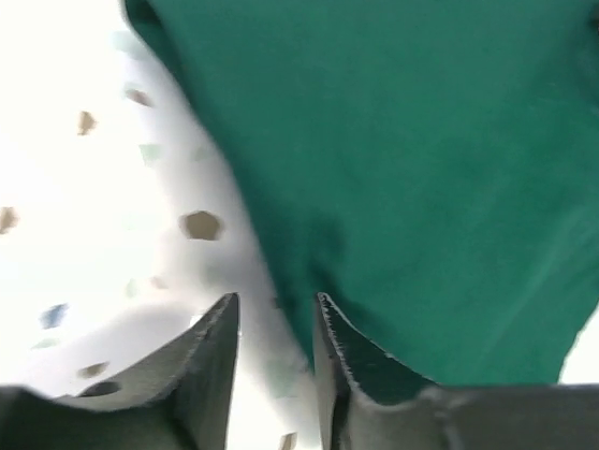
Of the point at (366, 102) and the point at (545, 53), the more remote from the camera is the point at (545, 53).
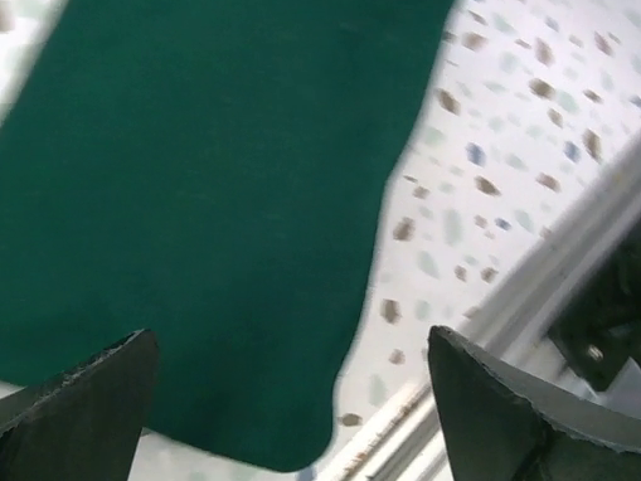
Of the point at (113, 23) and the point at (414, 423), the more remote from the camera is the point at (414, 423).
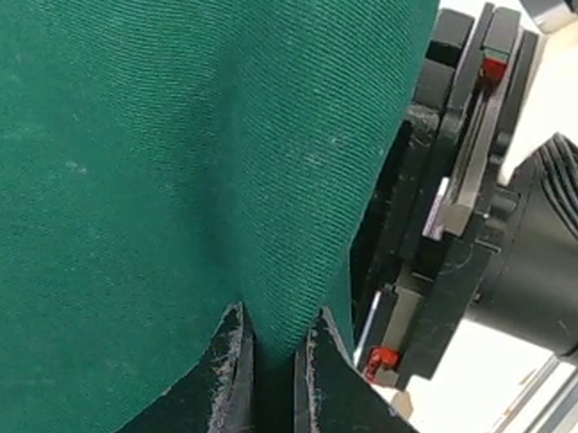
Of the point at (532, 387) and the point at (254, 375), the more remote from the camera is the point at (532, 387).
